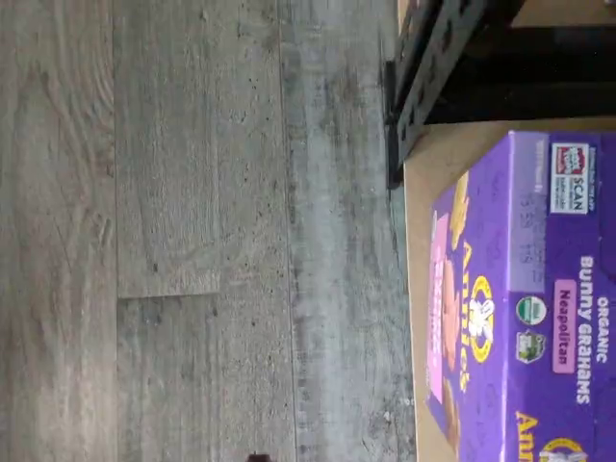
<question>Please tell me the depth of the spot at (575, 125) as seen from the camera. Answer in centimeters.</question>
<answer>40.6 centimeters from the camera.</answer>
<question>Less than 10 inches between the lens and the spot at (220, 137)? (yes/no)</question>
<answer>No.</answer>
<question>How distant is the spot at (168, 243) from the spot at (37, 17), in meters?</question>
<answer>About 0.228 meters.</answer>
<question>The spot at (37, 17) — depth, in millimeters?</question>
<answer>Roughly 502 millimeters from the viewpoint.</answer>
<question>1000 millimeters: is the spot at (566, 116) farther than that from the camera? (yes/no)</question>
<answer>No.</answer>
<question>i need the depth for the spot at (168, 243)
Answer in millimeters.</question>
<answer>Maybe 481 millimeters.</answer>
